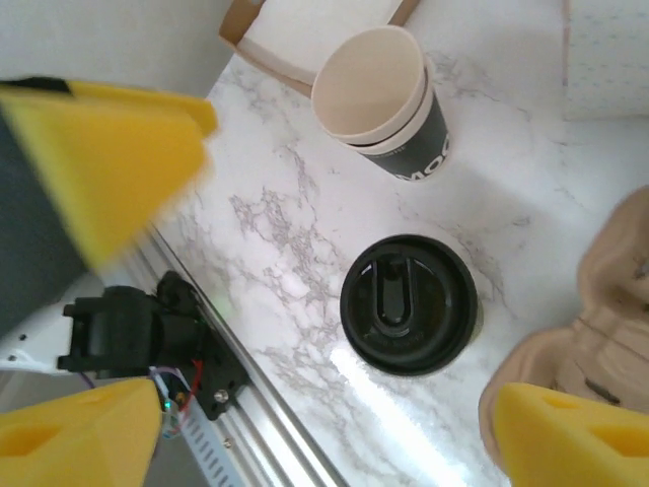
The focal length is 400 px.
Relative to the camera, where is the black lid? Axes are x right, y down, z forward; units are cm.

[5.0, 3.1, 23.6]

